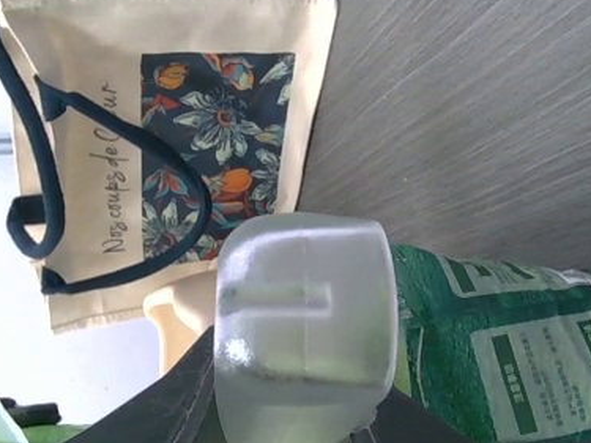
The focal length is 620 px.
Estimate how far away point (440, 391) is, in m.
0.19
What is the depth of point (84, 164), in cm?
54.0
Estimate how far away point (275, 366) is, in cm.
9.1
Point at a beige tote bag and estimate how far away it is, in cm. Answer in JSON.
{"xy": [161, 70], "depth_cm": 51.6}
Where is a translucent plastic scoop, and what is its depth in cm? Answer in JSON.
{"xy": [304, 282], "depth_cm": 9.1}
